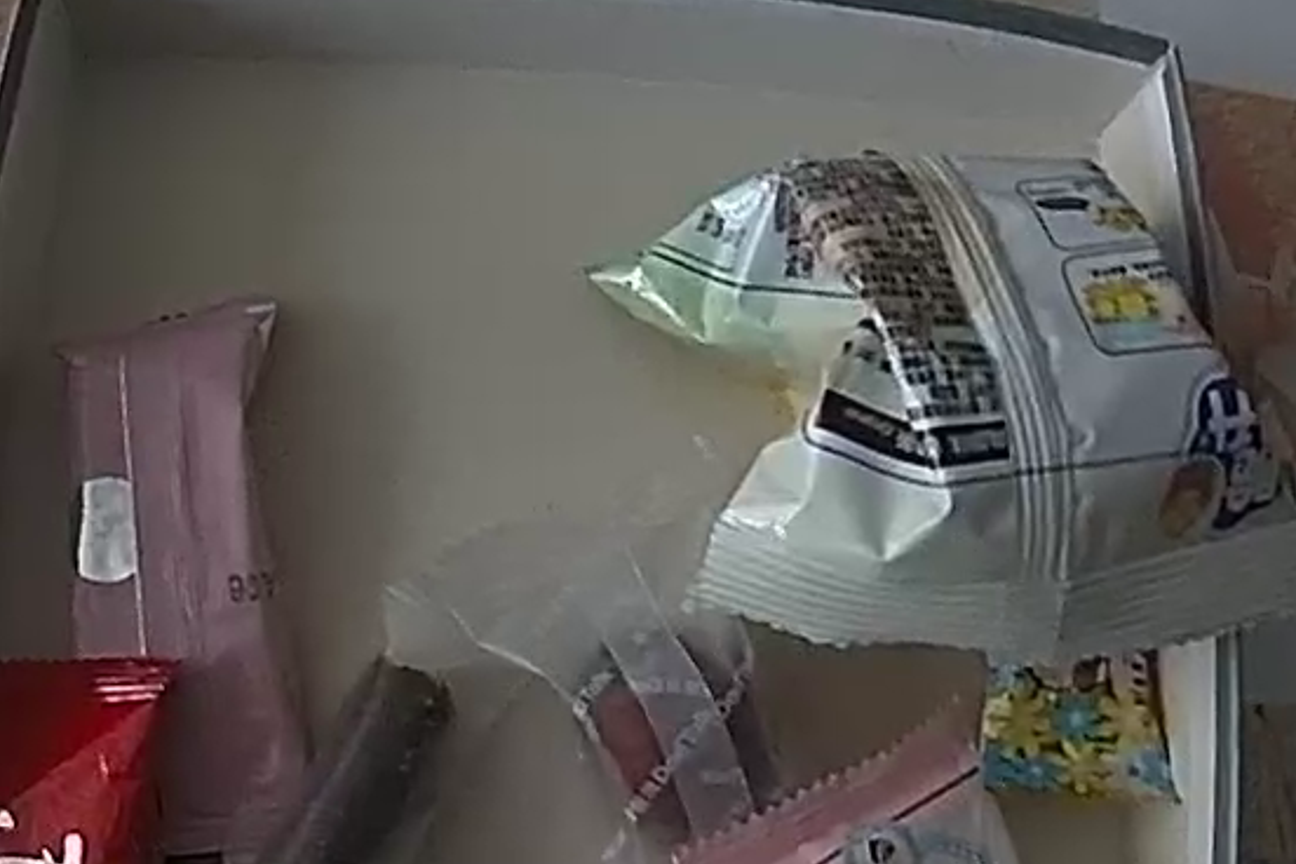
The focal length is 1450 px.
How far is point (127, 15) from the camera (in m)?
0.246
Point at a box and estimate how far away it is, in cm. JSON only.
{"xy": [412, 149], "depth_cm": 25.5}
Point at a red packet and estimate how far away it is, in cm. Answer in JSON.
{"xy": [59, 743], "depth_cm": 21.7}
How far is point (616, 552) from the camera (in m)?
0.236
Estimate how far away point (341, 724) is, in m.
0.224
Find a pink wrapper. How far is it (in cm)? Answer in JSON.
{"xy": [177, 571], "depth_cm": 22.8}
